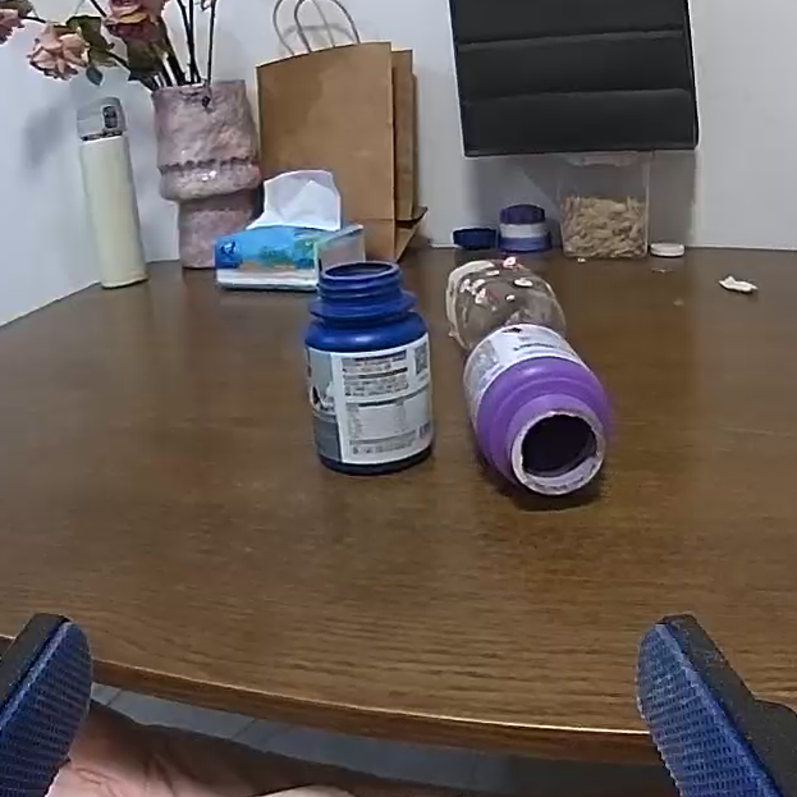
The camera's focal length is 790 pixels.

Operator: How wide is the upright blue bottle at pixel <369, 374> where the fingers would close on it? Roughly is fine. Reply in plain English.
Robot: Around 0.06 meters across.
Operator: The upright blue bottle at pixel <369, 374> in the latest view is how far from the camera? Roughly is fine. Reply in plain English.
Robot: Around 0.38 meters.
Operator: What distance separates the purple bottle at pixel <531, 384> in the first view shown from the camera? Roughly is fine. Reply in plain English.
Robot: I'd estimate 0.34 meters.
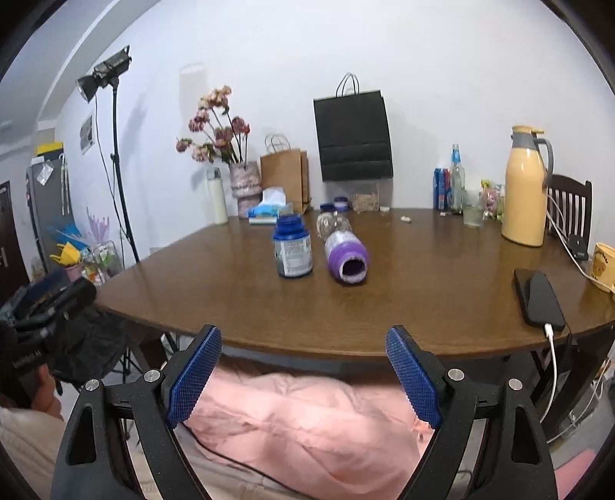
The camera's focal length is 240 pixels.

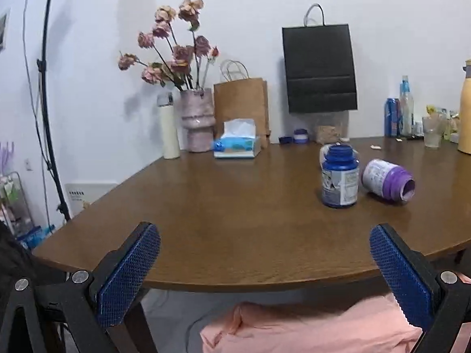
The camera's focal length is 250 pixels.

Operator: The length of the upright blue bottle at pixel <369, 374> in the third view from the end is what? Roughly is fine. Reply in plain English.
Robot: Roughly 0.10 meters at its longest.
